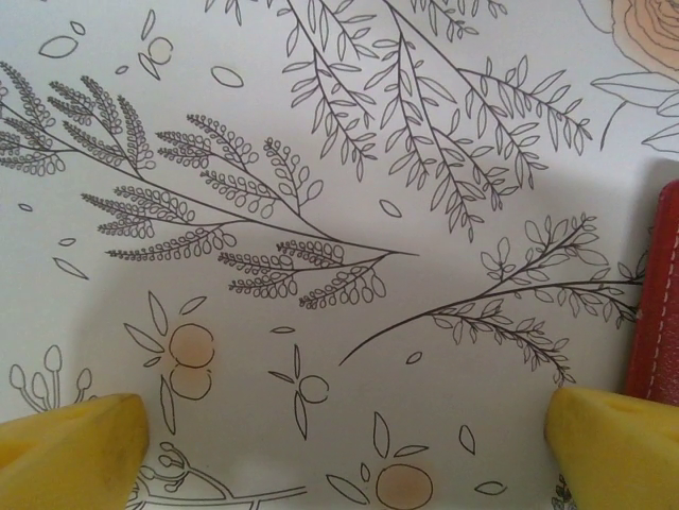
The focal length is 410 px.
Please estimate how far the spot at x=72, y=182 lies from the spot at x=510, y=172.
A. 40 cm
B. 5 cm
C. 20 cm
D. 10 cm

D. 10 cm

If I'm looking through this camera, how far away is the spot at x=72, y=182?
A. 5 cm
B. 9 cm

B. 9 cm

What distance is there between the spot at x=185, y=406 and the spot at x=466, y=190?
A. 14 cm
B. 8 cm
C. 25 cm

B. 8 cm

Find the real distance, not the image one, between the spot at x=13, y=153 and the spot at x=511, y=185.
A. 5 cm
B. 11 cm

B. 11 cm

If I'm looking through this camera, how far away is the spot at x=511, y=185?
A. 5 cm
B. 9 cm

B. 9 cm

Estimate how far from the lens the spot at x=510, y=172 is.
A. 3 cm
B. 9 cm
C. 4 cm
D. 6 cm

B. 9 cm

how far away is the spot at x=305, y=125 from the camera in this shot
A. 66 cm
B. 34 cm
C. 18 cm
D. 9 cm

D. 9 cm

